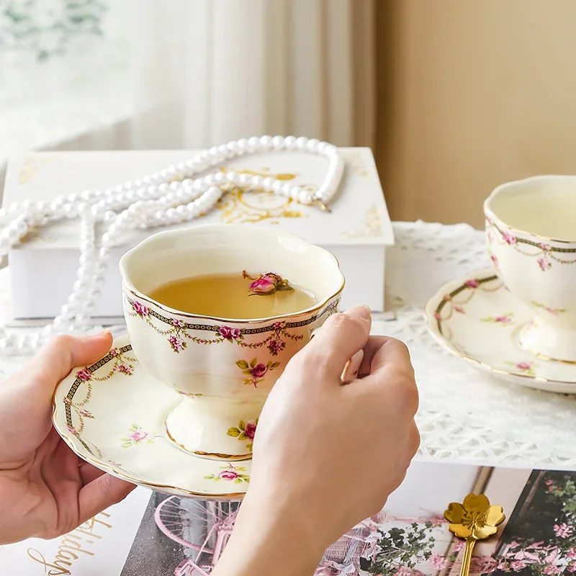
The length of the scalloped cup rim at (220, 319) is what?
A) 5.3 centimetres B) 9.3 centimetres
B) 9.3 centimetres

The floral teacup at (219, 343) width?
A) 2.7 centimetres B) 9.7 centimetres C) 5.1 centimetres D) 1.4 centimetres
B) 9.7 centimetres

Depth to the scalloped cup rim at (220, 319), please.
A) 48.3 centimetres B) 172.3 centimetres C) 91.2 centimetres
A) 48.3 centimetres

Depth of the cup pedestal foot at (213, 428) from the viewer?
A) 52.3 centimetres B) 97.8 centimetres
A) 52.3 centimetres

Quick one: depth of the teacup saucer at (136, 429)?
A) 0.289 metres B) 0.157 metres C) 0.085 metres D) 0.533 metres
D) 0.533 metres

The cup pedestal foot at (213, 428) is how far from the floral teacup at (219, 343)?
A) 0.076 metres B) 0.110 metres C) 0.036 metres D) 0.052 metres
D) 0.052 metres

